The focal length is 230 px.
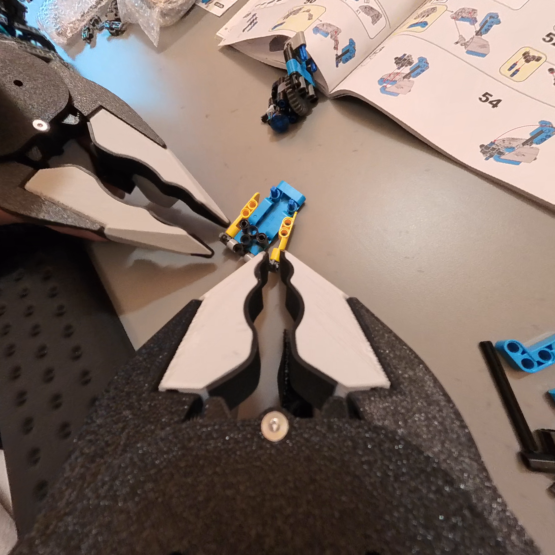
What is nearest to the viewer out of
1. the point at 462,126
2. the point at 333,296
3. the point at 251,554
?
the point at 251,554

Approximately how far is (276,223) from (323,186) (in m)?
0.05

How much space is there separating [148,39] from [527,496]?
0.55m

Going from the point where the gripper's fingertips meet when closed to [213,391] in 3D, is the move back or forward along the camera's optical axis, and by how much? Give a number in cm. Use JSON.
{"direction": "back", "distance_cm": 8.9}

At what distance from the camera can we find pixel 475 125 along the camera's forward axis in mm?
149

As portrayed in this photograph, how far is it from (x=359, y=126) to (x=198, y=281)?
0.571ft

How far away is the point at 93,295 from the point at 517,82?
1.124 ft

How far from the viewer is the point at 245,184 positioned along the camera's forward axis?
0.647 ft

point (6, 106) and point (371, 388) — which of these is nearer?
point (371, 388)

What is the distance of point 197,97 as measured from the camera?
24.9 cm

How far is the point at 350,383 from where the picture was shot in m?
0.06

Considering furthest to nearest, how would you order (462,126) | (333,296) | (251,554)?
1. (462,126)
2. (333,296)
3. (251,554)

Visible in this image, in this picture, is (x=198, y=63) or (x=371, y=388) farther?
(x=198, y=63)

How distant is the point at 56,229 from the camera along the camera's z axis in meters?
0.16

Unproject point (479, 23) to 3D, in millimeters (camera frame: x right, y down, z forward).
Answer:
(138, -173, 159)

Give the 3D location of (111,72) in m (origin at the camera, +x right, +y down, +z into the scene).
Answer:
(-0.228, -0.283, 0.321)

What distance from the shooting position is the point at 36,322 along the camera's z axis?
0.19 m

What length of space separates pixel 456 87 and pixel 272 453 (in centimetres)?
23.0

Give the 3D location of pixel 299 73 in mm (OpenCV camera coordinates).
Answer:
(16, -149, 170)

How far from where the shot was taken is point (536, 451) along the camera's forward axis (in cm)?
10.2

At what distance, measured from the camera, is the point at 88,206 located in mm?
133

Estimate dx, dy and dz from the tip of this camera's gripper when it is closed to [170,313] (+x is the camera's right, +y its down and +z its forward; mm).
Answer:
(-83, 43, 31)

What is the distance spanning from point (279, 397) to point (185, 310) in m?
0.09

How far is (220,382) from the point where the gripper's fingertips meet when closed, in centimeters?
9.9

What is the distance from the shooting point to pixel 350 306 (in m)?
0.09

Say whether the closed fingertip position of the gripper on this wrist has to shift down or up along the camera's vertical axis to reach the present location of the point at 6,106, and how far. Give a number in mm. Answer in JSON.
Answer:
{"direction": "up", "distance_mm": 74}
